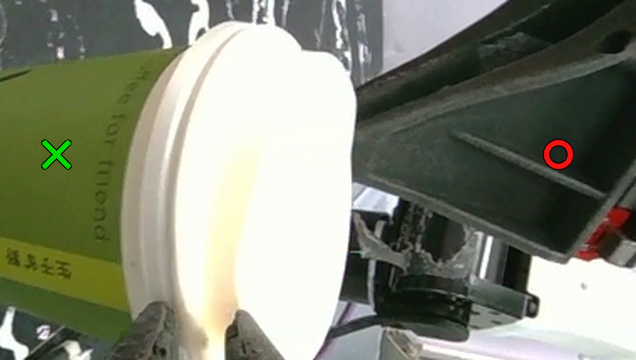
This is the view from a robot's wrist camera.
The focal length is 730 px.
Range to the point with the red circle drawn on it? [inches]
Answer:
Approx. 8.9 inches
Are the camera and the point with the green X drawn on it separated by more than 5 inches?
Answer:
Yes
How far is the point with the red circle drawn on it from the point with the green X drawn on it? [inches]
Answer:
Approx. 5.7 inches
